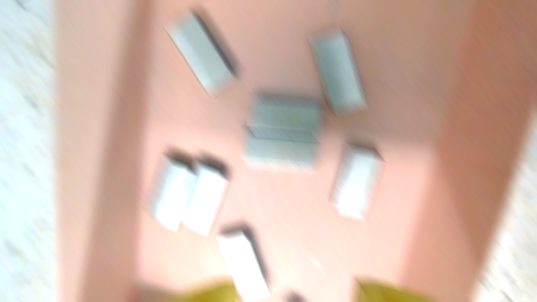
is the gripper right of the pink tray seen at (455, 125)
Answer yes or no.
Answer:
No
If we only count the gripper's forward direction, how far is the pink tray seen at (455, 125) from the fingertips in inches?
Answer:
2.4
